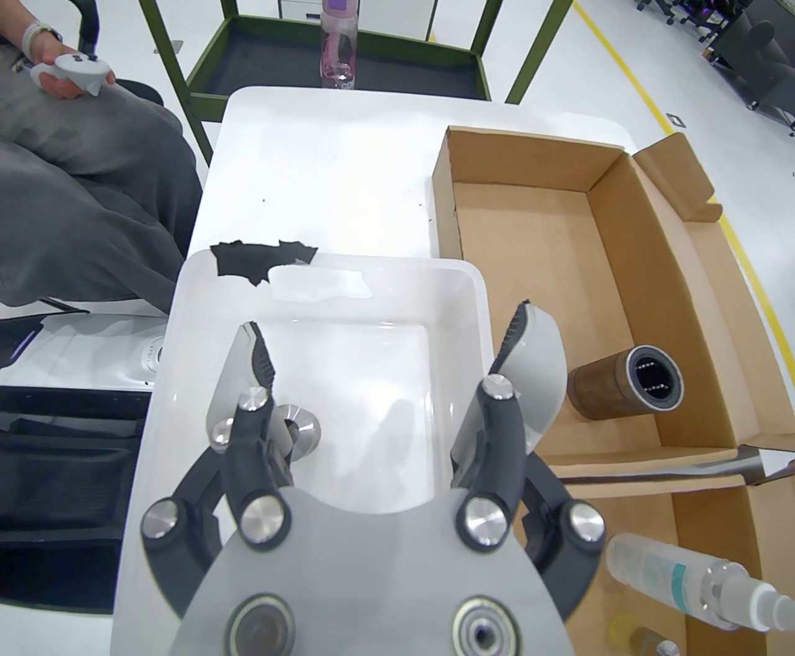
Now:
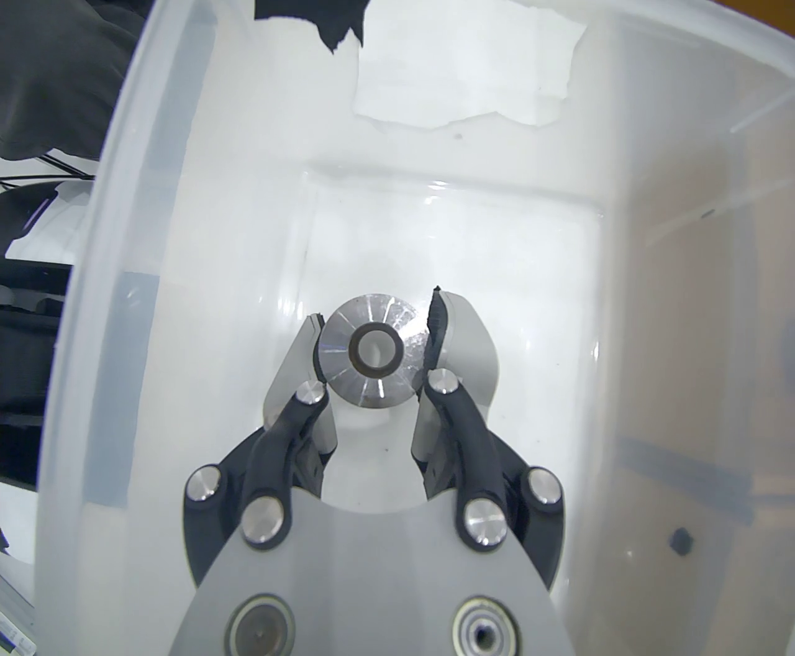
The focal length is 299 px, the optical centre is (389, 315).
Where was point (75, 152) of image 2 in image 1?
[71, 298]
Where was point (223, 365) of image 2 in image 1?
[200, 447]
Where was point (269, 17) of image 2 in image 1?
[225, 276]
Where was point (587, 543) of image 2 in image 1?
hidden
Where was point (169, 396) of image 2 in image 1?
[176, 459]
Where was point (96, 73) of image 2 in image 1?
[96, 246]
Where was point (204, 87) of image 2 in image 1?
[197, 314]
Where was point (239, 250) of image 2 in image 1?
[210, 377]
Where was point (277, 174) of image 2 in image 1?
[233, 327]
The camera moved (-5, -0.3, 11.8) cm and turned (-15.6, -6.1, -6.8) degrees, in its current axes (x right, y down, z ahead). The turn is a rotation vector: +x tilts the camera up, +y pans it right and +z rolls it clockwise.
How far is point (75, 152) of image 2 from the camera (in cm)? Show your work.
Match in image 1: (71, 298)
Lens distortion: too large to triangulate
Depth by eye ≈ 31.0 cm
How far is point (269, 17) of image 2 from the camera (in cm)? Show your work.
Match in image 1: (225, 276)
Lens distortion: too large to triangulate
Depth by eye ≈ 8.8 cm
